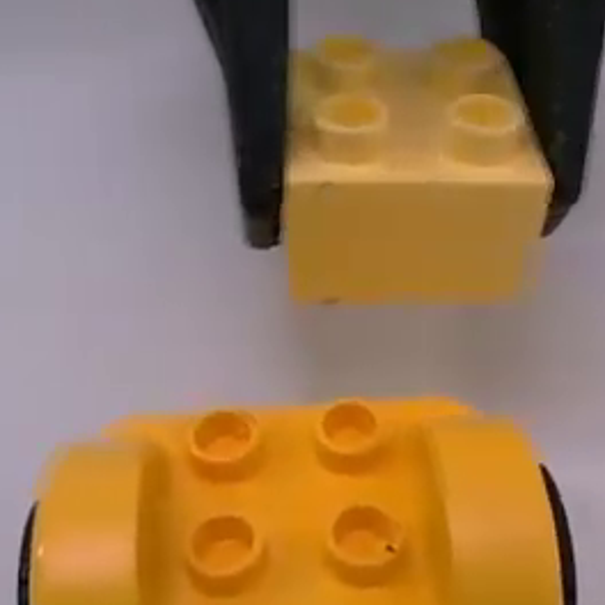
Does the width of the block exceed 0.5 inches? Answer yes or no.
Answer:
Yes
